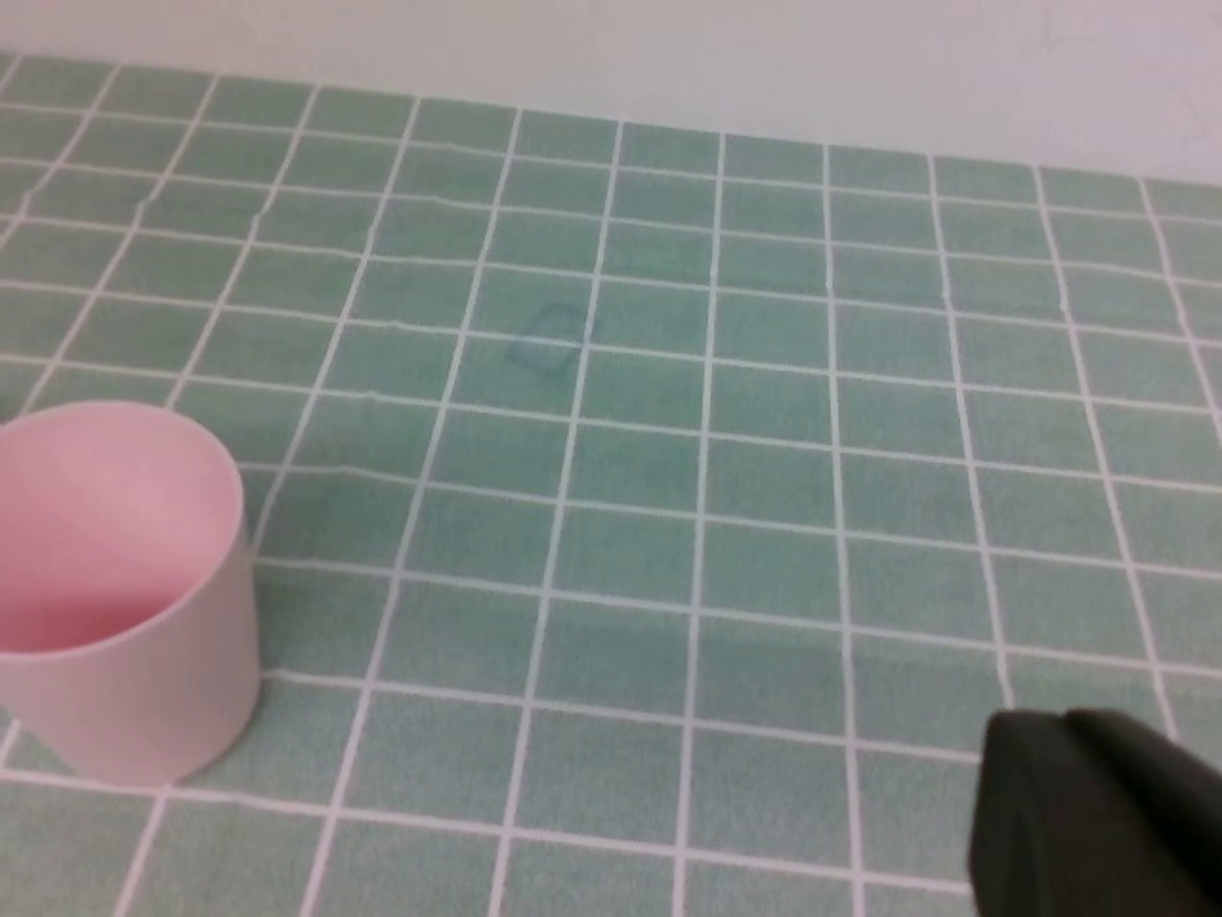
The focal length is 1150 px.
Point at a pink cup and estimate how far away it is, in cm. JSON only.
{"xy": [128, 640], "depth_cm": 27.0}
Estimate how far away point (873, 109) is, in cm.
56.6
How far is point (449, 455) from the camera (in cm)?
43.2
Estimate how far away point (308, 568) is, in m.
0.395
